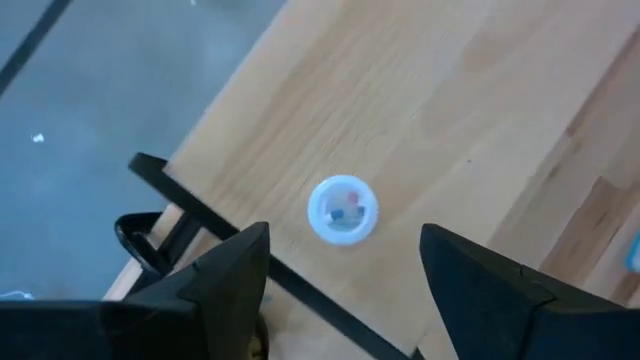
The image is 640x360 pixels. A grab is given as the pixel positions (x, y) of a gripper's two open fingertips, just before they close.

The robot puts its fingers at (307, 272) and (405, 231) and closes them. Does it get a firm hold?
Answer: No

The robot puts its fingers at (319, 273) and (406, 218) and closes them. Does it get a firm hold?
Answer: No

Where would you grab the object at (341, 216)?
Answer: [[298, 234], [387, 185]]

